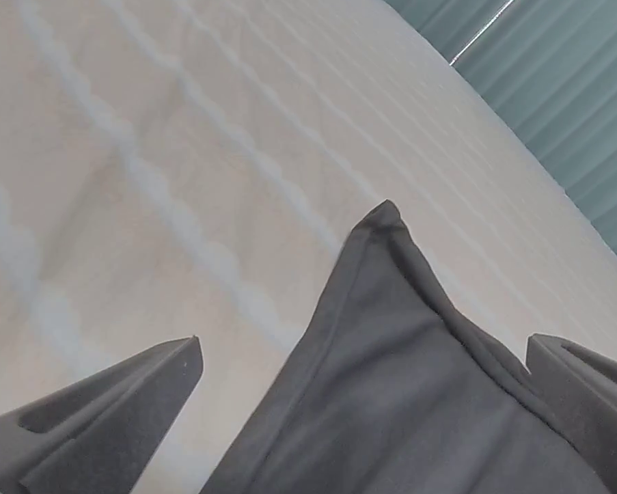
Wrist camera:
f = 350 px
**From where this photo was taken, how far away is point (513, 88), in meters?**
1.246 meters

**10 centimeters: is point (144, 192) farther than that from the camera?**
Yep

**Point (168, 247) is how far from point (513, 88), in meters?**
1.573 meters

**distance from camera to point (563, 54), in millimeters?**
1068 millimeters

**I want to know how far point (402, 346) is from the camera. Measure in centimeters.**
21.7 centimeters

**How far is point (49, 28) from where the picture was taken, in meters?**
0.177 meters

